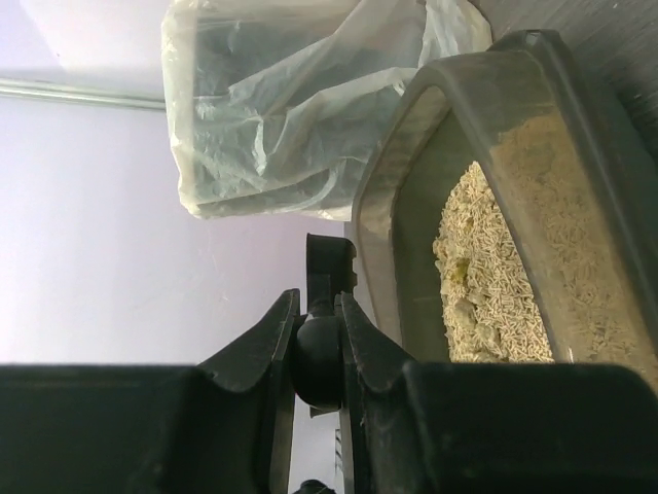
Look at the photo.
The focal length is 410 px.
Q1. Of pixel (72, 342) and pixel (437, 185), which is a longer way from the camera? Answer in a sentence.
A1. Pixel (72, 342) sits farther back.

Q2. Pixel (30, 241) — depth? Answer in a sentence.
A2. The camera is 32.5 inches from pixel (30, 241).

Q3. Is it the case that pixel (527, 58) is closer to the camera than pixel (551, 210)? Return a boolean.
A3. False

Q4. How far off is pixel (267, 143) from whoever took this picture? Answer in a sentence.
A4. The camera is 14.7 inches from pixel (267, 143).

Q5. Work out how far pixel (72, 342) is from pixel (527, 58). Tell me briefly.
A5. Looks like 35.8 inches.

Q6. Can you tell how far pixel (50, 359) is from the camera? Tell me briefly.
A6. Maybe 31.6 inches.

